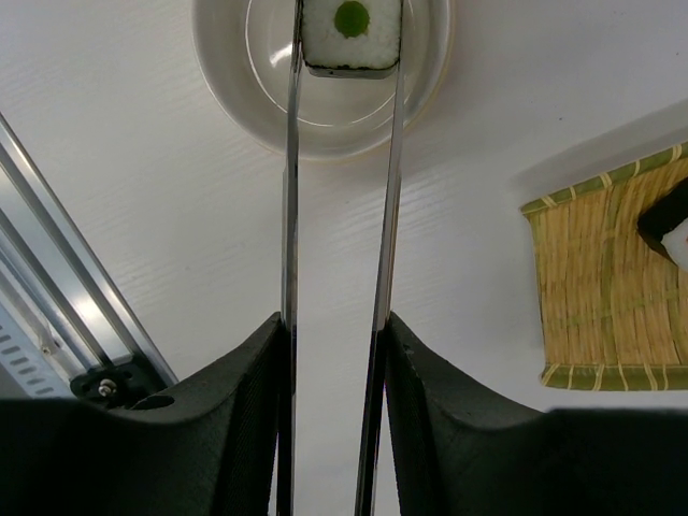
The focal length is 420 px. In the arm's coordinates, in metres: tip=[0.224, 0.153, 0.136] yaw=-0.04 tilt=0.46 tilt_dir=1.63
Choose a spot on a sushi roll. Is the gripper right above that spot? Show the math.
Sushi roll: at (349, 37)
Where the gripper would land: (345, 212)
Gap right in the picture: about 0.002 m
Gap up in the picture: about 0.093 m
Picture right, in the arm's axes = (cos(yaw), sin(yaw)) = (cos(-0.04), sin(-0.04)) = (0.999, -0.040)
Picture up, in the arm's axes = (-sin(yaw), cos(yaw)) = (0.040, 0.999)
Move = gap right * picture right + gap up * picture up = 0.002 * (0.999, -0.040) + 0.093 * (0.040, 0.999) = (0.006, 0.093) m
Goal = tip + move = (0.224, 0.153) + (0.006, 0.093) = (0.230, 0.246) m
Distance to move = sqrt(0.006^2 + 0.093^2) = 0.093 m
Lined up (within 0.02 m)? 0.093 >= 0.02, so no
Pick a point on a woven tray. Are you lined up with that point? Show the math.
Woven tray: at (613, 296)
Where the gripper would land: (345, 212)
Gap right in the picture: about 0.164 m
Gap up in the picture: about -0.040 m
Picture right, in the arm's axes = (cos(yaw), sin(yaw)) = (cos(-0.04), sin(-0.04)) = (0.999, -0.040)
Picture up, in the arm's axes = (-sin(yaw), cos(yaw)) = (0.040, 0.999)
Move = gap right * picture right + gap up * picture up = 0.164 * (0.999, -0.040) + (-0.040) * (0.040, 0.999) = (0.162, -0.047) m
Goal = tip + move = (0.224, 0.153) + (0.162, -0.047) = (0.386, 0.106) m
Distance to move = sqrt(0.162^2 + (-0.047)^2) = 0.169 m
Lined up (within 0.02 m)? 0.169 >= 0.02, so no
